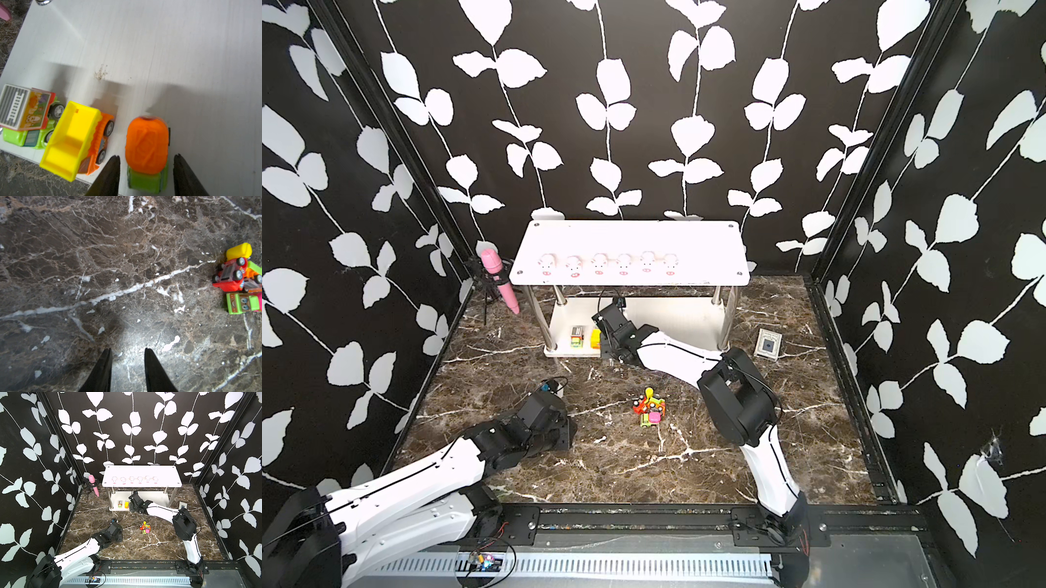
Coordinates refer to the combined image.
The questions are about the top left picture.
- How far is the ladder box at (21, 111) beyond where the jaws currently end, along the gripper axis, in m? Use a full sentence.
- Looking down the gripper's axis, the fingertips are behind the ladder box at (21, 111) by 0.014 m.
- tool tip to the yellow dump truck at (73, 137), distance please
Give it in m. Use a full sentence.
- Measured from the fingertips, the yellow dump truck at (73, 137) is 0.053 m away.
- Sideways and up-down adjustment to point the claw at the ladder box at (21, 111), in m? Use a full sentence.
- For a straight-on approach to the ladder box at (21, 111), shift the end effector 0.091 m left and 0.030 m up.
- Find the gripper displacement, left-right and up-down in the camera view, that aligns it with the orange-and-green vehicle at (147, 144). Give it in m. Use a full sentence.
- To line the gripper up with the orange-and-green vehicle at (147, 144), it should move 0.001 m right and 0.028 m up.
